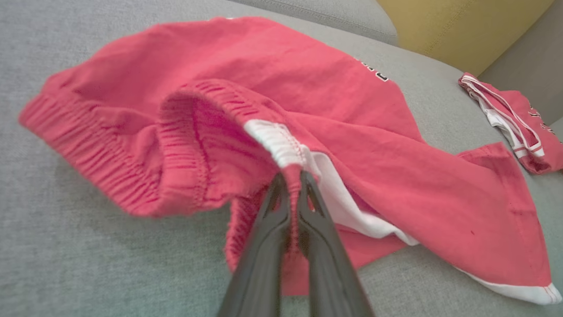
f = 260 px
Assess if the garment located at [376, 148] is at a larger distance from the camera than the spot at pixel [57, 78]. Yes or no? Yes.
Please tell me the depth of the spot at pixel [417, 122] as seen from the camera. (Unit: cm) Around 25.7 centimetres.
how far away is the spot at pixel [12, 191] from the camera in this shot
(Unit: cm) Around 10.7 centimetres.
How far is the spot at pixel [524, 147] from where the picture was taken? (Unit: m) Around 0.313 metres.
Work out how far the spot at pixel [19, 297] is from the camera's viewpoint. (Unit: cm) Around 9.1 centimetres.
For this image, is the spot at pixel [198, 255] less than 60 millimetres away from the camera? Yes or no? No.
